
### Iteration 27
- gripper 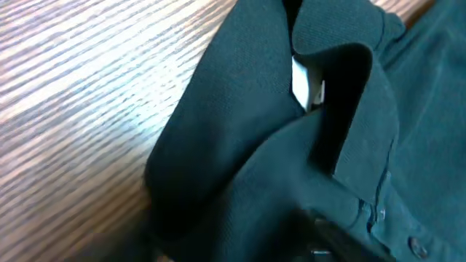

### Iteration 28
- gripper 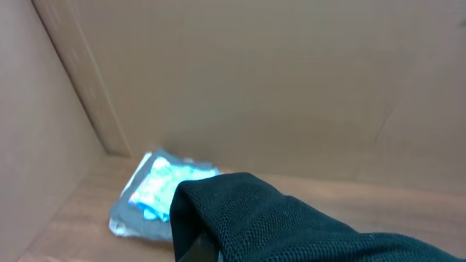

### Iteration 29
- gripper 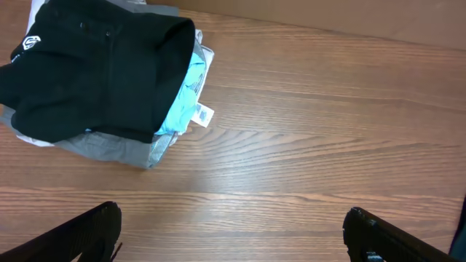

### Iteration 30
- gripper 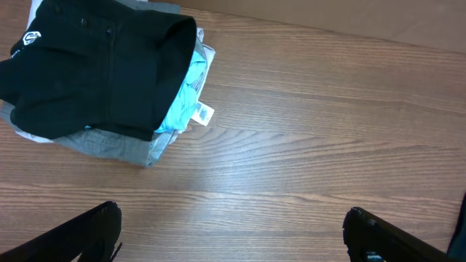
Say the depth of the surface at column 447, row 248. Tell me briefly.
About 51.6 cm.
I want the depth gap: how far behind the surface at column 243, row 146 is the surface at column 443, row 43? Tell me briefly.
by 10.7 cm
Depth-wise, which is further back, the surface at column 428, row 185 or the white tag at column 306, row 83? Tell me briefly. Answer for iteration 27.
It would be the surface at column 428, row 185.
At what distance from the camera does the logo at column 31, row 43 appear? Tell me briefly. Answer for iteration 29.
Its depth is about 30.3 cm.
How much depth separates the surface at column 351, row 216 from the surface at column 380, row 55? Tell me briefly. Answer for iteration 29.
47.8 cm farther.
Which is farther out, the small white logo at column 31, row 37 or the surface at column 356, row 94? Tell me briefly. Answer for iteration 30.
Farther: the surface at column 356, row 94
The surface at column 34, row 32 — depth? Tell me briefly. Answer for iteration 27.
Around 10.1 cm.
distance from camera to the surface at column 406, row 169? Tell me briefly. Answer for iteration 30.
The depth is 53.0 cm.
